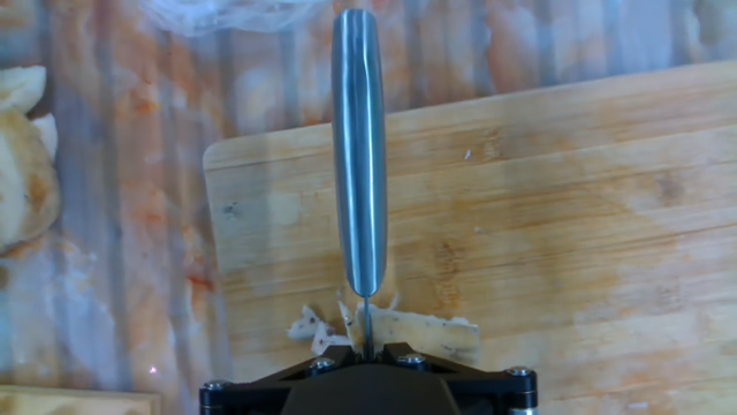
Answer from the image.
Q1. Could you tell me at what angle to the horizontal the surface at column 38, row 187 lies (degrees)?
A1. 80

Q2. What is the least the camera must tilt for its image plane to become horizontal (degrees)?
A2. 4

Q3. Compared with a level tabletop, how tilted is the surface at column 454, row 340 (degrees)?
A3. 15

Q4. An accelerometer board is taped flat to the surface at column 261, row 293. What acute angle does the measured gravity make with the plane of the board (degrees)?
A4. 90

